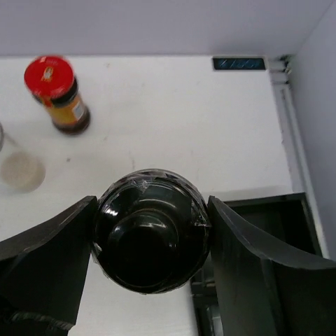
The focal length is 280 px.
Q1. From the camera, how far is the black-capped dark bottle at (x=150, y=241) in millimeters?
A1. Approximately 109mm

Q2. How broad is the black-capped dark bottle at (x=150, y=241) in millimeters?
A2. Approximately 51mm

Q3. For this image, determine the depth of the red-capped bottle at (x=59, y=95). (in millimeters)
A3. Approximately 369mm

